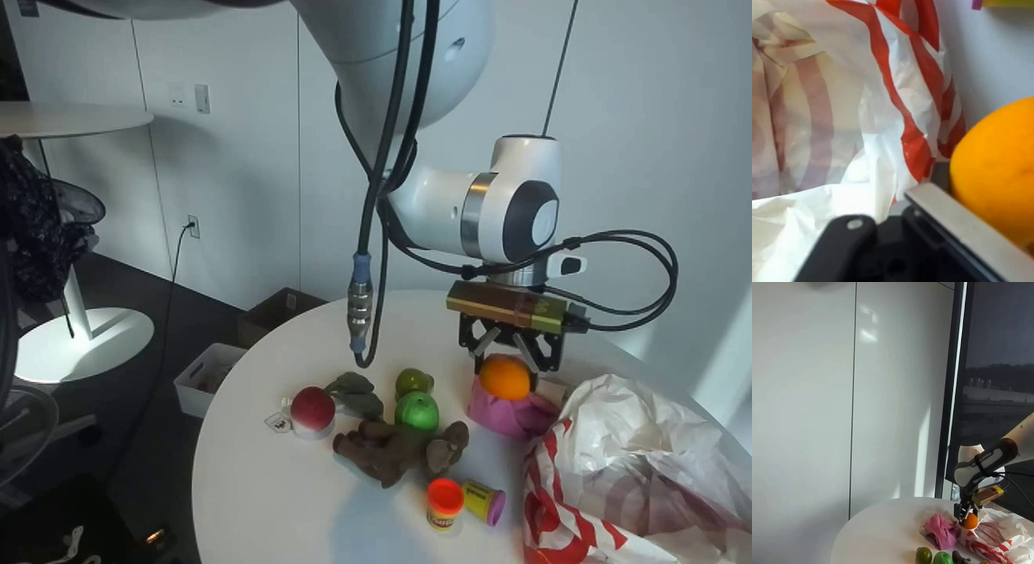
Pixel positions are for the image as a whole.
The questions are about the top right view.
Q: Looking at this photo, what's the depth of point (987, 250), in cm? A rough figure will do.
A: About 9 cm.
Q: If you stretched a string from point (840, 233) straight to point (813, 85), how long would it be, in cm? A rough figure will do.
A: It's about 27 cm.
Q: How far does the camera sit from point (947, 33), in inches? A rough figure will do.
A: Around 13 in.
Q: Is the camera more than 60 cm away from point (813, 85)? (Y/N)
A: N
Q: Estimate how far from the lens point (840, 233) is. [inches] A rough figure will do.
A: Roughly 4 in from the viewpoint.
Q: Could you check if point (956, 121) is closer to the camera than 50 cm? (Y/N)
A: Y
